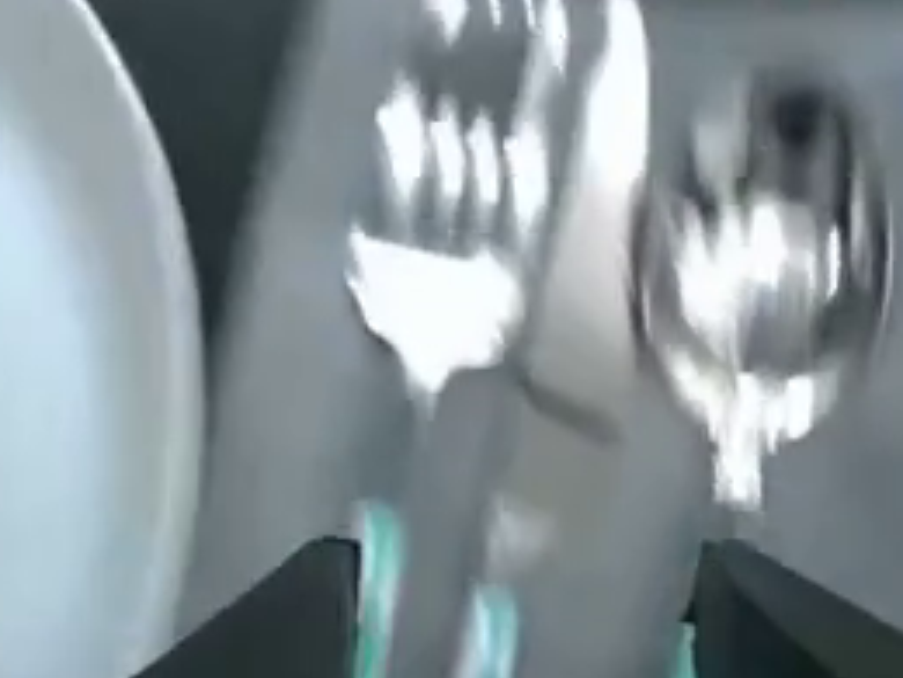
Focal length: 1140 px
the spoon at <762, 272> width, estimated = 4.0 centimeters
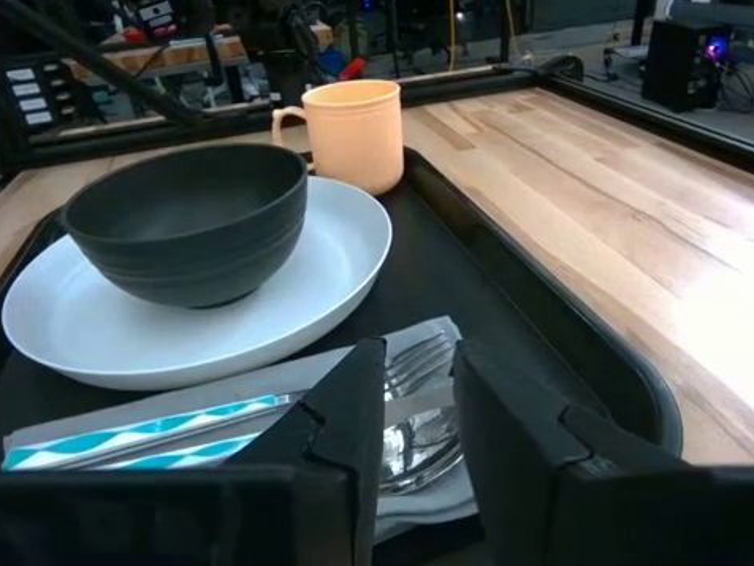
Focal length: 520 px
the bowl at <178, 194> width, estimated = 12.6 centimeters
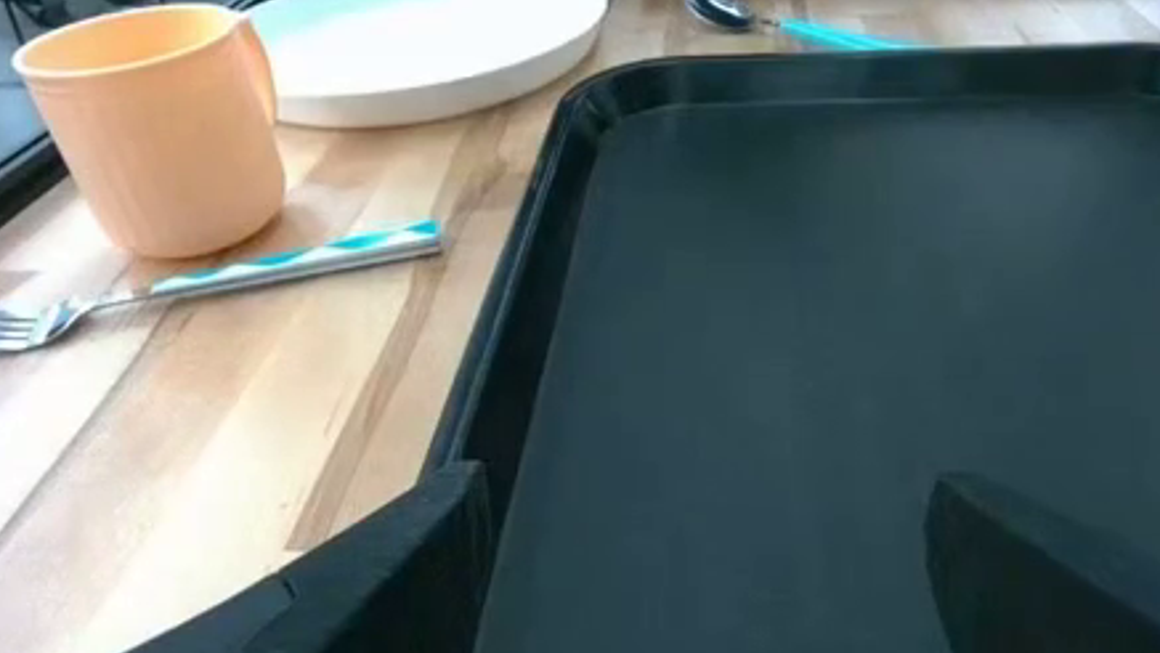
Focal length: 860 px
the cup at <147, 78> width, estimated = 8.9 centimeters
